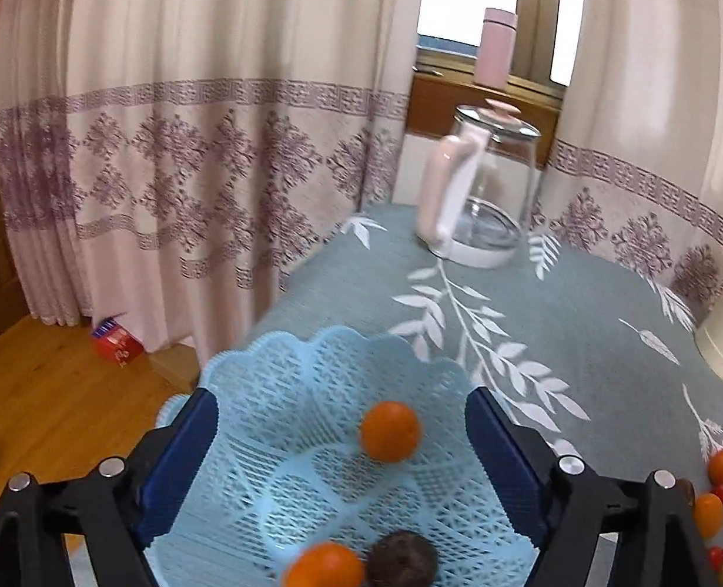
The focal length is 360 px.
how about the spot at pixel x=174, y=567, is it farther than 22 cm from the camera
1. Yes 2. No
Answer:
2
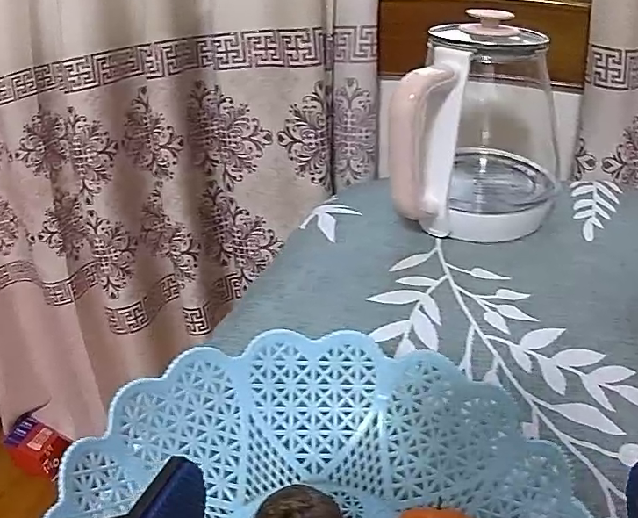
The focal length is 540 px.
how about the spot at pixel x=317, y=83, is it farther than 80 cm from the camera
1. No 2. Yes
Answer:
1
